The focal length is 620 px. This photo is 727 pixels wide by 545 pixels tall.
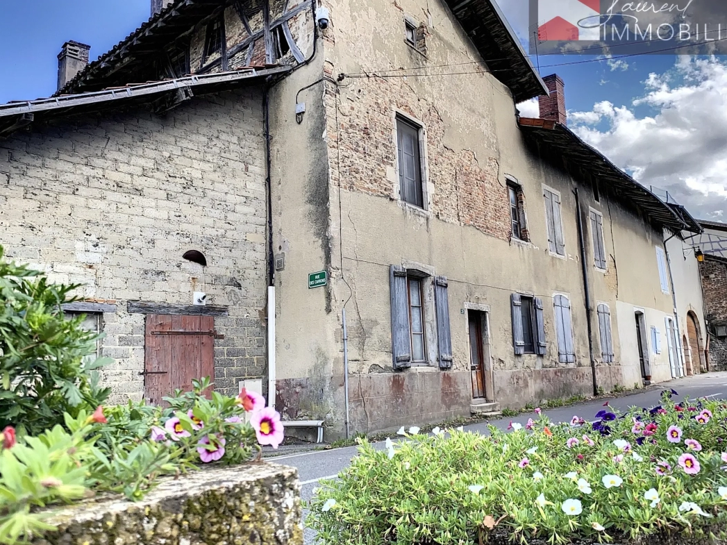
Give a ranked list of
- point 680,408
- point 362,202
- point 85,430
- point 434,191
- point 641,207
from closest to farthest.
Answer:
1. point 85,430
2. point 680,408
3. point 362,202
4. point 434,191
5. point 641,207

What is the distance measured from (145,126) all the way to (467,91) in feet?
23.5

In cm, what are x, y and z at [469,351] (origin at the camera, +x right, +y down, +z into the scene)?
(196, 146, 1142)

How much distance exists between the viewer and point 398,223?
10294mm

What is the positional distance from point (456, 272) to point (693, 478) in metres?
8.96

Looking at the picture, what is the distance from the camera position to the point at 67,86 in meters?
12.3

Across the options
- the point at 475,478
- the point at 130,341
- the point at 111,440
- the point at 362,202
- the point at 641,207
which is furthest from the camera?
the point at 641,207

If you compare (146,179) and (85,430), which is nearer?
(85,430)

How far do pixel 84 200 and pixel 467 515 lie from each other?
23.3 feet

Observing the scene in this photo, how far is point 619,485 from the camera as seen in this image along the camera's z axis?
7.54 feet

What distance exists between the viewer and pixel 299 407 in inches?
355

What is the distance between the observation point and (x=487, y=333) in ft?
39.4

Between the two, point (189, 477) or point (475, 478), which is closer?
point (189, 477)

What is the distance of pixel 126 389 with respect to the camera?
26.1 ft

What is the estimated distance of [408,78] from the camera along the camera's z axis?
11.3m

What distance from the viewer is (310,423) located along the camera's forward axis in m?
8.64

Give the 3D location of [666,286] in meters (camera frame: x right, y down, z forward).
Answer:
(11.25, 0.52, 22.94)

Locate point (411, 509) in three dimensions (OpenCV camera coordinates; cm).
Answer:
(18, 90, 236)

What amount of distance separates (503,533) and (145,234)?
23.6 ft

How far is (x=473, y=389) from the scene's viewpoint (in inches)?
462

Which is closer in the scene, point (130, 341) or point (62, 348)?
point (62, 348)

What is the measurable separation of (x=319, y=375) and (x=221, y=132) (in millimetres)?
3992

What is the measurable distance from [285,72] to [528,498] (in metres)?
8.91
